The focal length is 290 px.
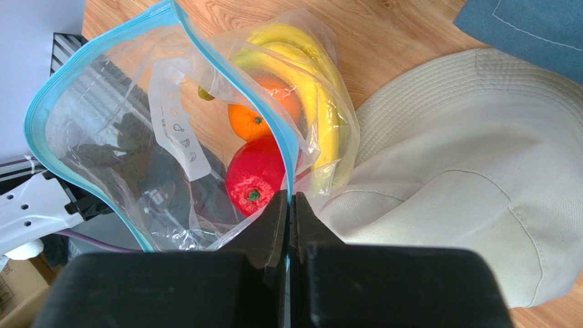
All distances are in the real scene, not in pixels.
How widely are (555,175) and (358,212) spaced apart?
112 millimetres

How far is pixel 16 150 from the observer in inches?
24.08

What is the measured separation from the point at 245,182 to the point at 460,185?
6.51 inches

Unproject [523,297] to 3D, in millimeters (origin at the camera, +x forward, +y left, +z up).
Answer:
(179, -145, -83)

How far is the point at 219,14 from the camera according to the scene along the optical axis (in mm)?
354

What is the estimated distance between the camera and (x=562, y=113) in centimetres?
18.5

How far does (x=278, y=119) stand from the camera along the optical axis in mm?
130

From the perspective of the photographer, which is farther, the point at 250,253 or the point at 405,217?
the point at 405,217

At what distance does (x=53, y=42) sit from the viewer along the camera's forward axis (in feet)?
1.728

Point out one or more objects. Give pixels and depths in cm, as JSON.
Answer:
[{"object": "red apple", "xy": [254, 179], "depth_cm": 25.7}]

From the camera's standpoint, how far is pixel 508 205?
0.553 ft

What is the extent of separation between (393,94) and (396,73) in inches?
0.82

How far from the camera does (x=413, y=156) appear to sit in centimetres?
21.5

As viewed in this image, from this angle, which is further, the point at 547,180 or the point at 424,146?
the point at 424,146

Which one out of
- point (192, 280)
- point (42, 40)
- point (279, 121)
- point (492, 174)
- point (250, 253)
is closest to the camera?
point (192, 280)

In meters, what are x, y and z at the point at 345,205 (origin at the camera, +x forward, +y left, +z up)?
(0.212, -0.042, -0.031)

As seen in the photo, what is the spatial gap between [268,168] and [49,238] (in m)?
0.744

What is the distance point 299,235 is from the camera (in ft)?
0.290
